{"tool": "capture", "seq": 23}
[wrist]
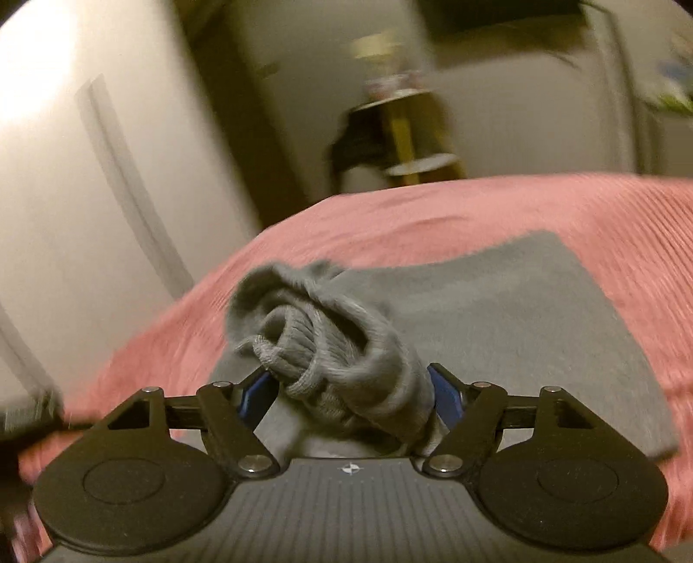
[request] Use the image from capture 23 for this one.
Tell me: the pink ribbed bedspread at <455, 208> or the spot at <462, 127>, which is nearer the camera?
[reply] the pink ribbed bedspread at <455, 208>
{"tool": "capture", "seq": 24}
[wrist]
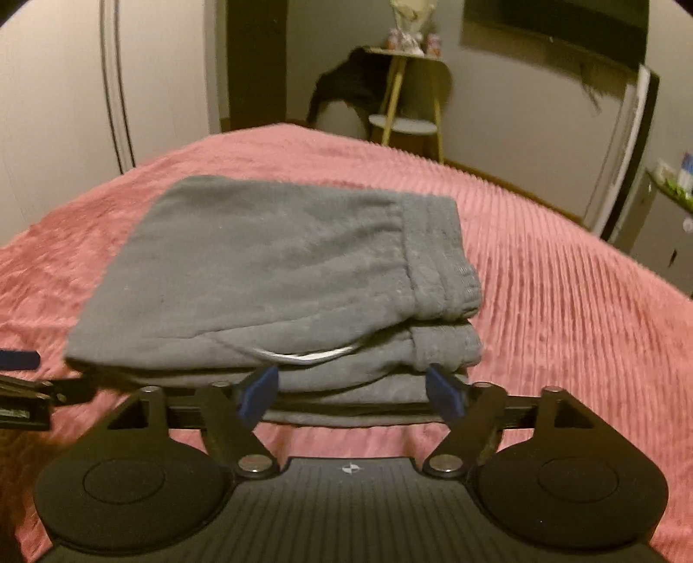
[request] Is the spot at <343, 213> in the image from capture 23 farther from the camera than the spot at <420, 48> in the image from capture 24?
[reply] nope
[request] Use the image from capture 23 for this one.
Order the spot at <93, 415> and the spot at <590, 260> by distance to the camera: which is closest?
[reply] the spot at <590, 260>
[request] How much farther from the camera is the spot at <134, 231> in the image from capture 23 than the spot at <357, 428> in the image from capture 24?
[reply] 86.9 cm
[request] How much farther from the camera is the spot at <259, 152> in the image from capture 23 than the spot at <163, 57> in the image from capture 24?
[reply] 162.1 cm
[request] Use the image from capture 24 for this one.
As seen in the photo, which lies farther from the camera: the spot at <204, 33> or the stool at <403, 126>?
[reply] the stool at <403, 126>
